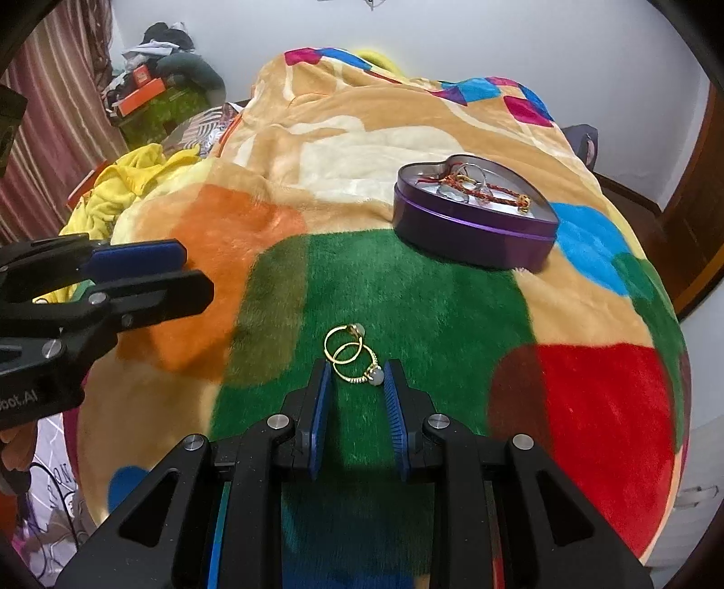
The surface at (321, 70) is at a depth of 466 mm.
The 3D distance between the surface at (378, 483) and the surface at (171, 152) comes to 1183 mm.
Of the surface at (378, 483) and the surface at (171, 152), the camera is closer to the surface at (378, 483).
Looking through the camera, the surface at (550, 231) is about 122 mm away.
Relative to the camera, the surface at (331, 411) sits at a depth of 110 mm.
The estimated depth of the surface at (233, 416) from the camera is 106 mm.
